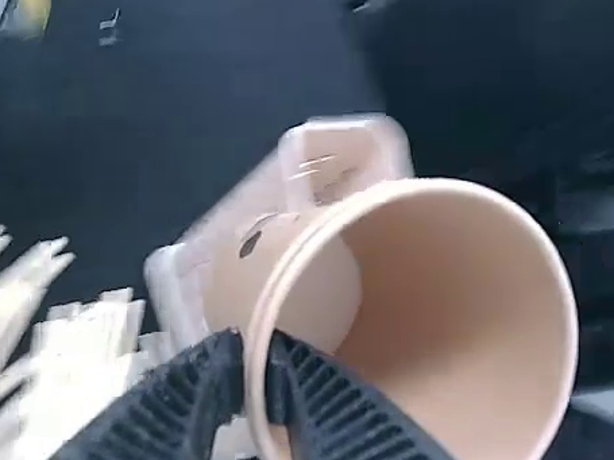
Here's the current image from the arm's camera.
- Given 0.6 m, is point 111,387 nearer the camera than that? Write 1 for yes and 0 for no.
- 1
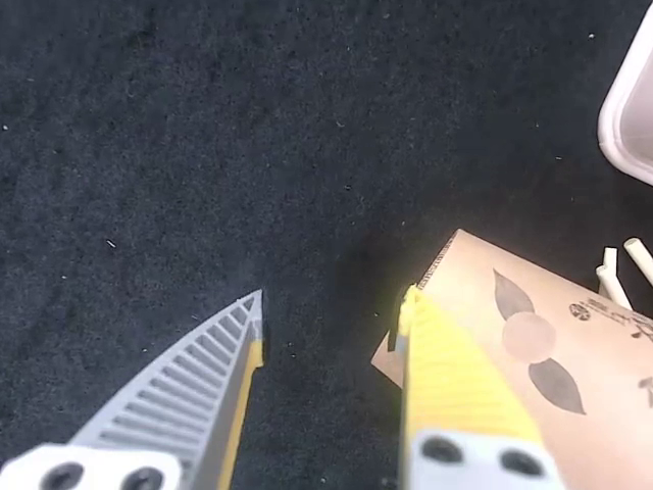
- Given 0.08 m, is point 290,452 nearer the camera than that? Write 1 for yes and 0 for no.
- 0
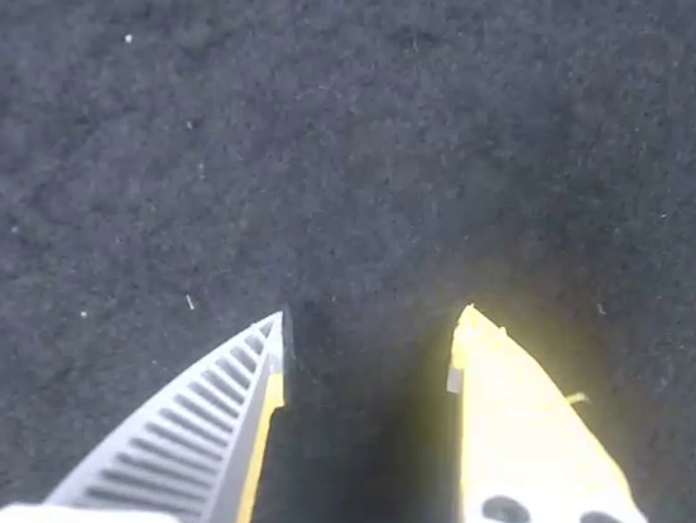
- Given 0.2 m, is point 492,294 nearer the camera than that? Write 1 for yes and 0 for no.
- 1
